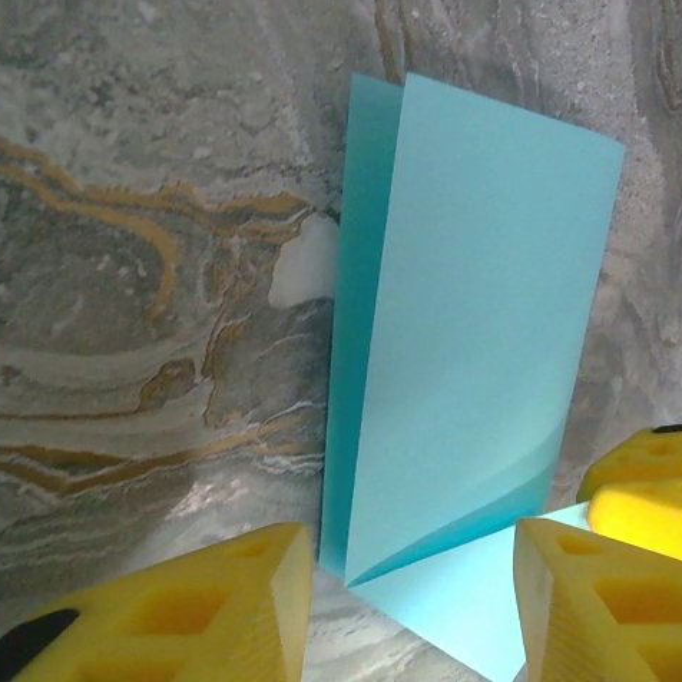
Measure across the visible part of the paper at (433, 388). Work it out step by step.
True size ≈ 11.9 cm
Edges: (388, 615), (492, 99)
Apparent size = √((492 − 388)² + (615 − 99)²) = 526 px
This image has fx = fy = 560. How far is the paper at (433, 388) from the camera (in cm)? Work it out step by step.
Depth = focal length × true size / apparent size = 560 × 11.9 / 526 = 12.7 cm
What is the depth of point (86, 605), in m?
0.065
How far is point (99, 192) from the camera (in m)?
0.077
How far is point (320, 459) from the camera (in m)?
0.119
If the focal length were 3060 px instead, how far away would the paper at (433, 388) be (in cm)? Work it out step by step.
Depth = focal length × true size / apparent size = 3060 × 11.9 / 526 = 69.2 cm
